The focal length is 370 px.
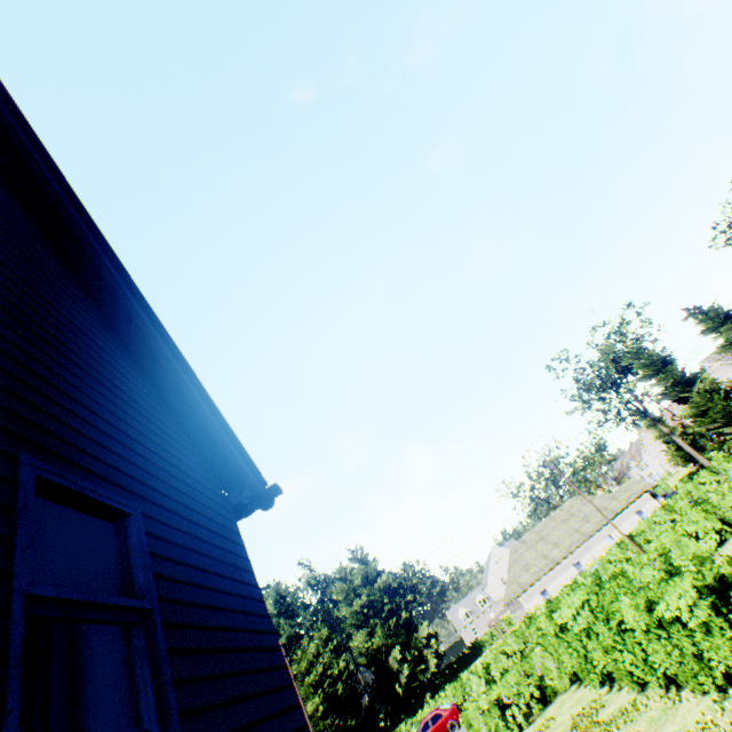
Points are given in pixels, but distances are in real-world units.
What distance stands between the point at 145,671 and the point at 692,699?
14.0 metres

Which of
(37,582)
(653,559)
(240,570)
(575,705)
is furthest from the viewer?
(653,559)

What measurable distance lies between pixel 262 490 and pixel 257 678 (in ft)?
7.29

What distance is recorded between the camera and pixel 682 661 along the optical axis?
9781mm

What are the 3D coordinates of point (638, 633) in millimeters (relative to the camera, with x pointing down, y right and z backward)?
(7656, 7820, -10492)

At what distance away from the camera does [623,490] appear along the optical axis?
46438 mm

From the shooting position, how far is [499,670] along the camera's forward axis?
29859 mm

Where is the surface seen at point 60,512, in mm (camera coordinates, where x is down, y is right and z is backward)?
(2042, -4252, -5086)

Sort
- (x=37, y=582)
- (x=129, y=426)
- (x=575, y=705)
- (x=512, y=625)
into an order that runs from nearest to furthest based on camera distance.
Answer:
1. (x=129, y=426)
2. (x=37, y=582)
3. (x=575, y=705)
4. (x=512, y=625)

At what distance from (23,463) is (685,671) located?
14.9m

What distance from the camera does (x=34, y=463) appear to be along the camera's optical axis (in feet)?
6.91

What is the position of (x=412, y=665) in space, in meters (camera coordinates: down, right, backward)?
(45.23, 7.00, -55.34)

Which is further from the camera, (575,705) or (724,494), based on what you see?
(724,494)

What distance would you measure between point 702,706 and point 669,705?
4.00 ft

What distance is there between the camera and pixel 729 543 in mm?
18438

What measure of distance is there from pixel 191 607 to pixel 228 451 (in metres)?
2.20

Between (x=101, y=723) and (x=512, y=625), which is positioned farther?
(x=512, y=625)

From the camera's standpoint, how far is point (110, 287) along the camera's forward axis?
439cm

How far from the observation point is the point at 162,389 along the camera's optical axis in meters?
4.68

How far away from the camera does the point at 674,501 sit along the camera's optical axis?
3503 centimetres

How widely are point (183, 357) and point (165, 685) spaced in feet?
11.4

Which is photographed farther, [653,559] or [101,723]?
[653,559]

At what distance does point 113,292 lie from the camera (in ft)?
14.5
